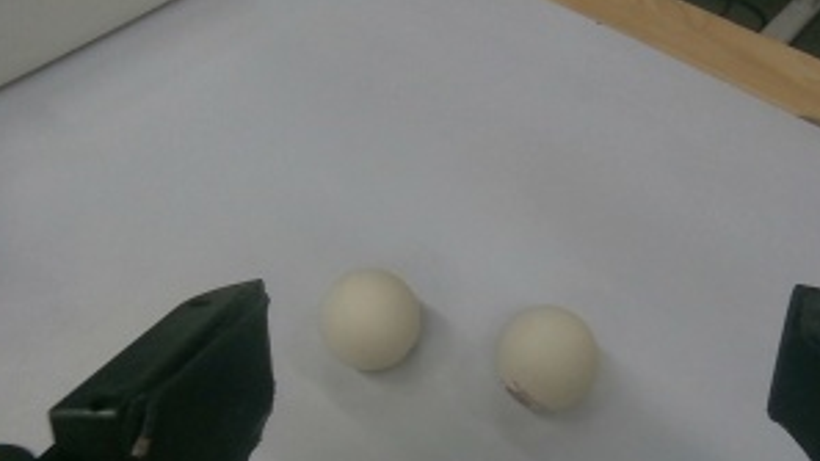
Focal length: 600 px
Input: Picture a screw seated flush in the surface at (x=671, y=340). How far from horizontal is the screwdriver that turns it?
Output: 90 degrees
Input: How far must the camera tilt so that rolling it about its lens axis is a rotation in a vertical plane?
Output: 52 degrees
